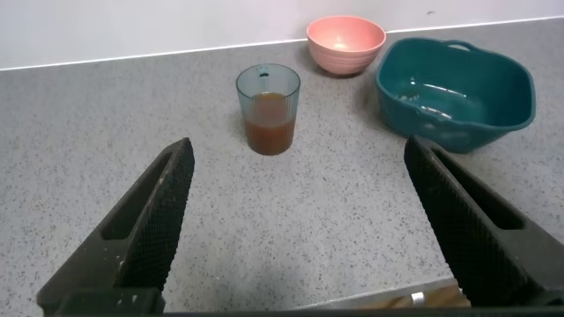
Query: The cup seen at column 268, row 107 — how wide is it in reality?
Result: Side to side, the width of the cup seen at column 268, row 107 is about 0.075 metres.
Query: i need the depth for the cup seen at column 268, row 107
Result: The cup seen at column 268, row 107 sits 0.358 metres from the camera.
Query: At what distance from the camera does the basin seen at column 456, row 91 appear?
Result: Looking through the camera, the basin seen at column 456, row 91 is about 0.512 metres away.
Query: From the image, estimate how long the cup seen at column 268, row 107 really is.
Result: In real life, the cup seen at column 268, row 107 is about 0.130 metres long.
